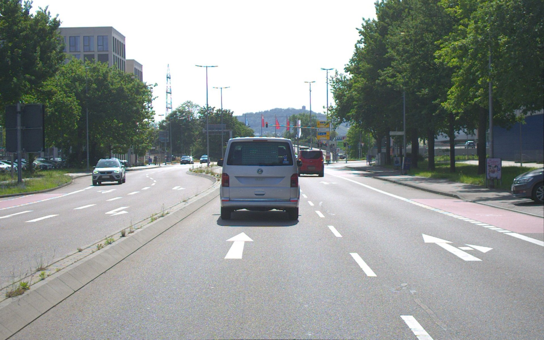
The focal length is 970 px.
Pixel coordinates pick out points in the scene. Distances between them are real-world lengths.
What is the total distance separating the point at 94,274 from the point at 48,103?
55136 millimetres

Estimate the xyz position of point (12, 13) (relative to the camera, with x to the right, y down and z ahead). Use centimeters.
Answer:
(-1503, -884, 5650)

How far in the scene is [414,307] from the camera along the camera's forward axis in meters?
10.1

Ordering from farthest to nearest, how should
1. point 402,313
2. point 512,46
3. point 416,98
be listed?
point 416,98
point 512,46
point 402,313

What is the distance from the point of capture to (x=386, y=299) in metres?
10.6

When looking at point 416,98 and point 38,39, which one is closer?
point 38,39

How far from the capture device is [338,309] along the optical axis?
974 centimetres

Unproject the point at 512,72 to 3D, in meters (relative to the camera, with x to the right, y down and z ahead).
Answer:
(9.94, -3.83, 39.77)

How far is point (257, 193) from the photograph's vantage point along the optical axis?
850 inches

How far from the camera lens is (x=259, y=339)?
8150 millimetres

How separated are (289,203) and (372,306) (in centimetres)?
1167

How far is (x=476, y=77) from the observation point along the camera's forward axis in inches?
1856

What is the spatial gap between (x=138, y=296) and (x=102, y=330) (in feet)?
6.63

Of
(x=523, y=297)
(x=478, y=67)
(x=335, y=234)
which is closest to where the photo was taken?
(x=523, y=297)

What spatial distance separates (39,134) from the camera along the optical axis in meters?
56.1

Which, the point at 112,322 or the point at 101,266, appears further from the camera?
the point at 101,266

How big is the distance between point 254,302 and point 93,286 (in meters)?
2.09

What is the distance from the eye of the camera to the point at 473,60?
39920mm

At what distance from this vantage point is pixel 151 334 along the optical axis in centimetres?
835

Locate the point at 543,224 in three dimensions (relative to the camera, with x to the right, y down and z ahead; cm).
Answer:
(638, 135, 2268)

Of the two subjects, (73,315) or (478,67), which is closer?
(73,315)

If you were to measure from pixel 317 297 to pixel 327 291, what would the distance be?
46 cm

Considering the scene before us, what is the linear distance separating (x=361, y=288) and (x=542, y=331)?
3112 mm
